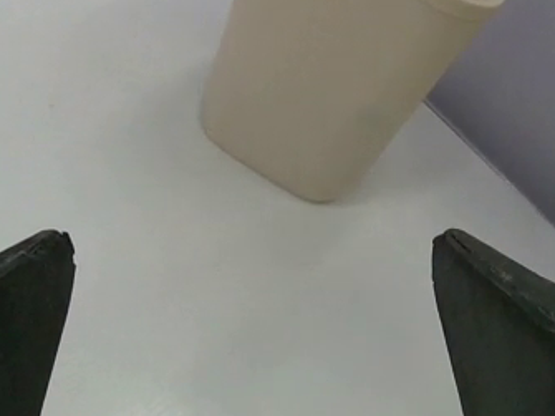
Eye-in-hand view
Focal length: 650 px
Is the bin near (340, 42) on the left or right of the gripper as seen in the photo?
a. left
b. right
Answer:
b.
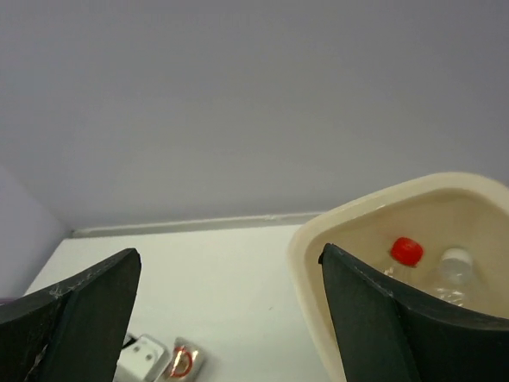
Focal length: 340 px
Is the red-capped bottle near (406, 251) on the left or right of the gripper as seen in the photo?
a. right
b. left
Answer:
a.
